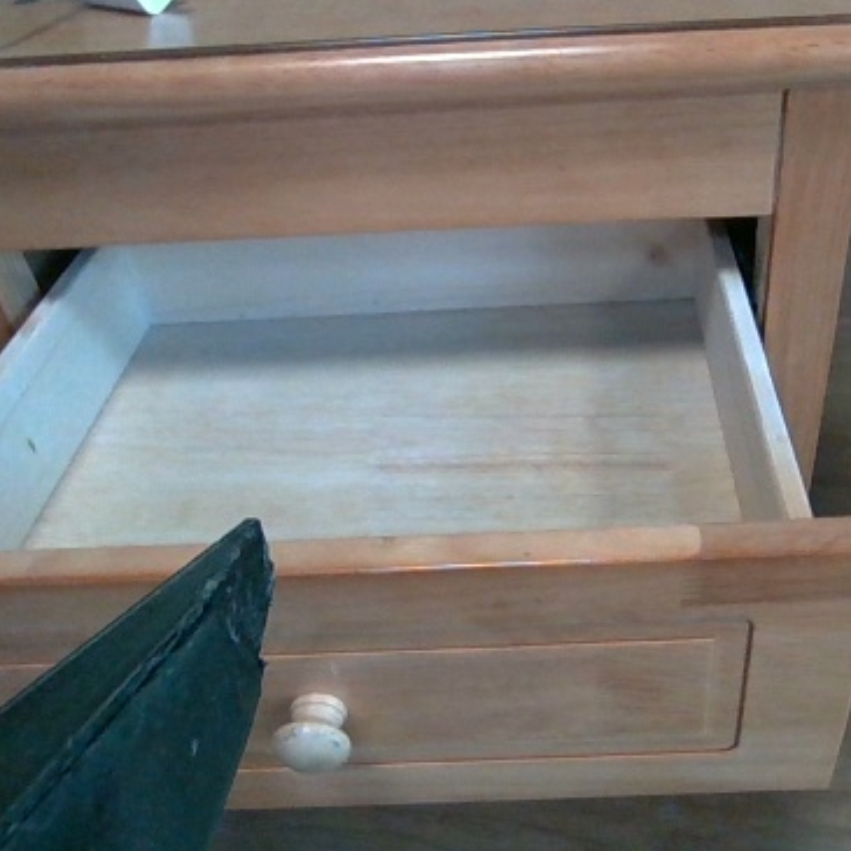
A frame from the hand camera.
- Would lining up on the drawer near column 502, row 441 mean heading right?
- No.
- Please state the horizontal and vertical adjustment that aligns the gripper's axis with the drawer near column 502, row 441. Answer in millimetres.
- Go 37 millimetres to the left and 211 millimetres down.
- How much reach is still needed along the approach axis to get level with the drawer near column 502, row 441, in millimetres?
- 303 millimetres along the approach axis.
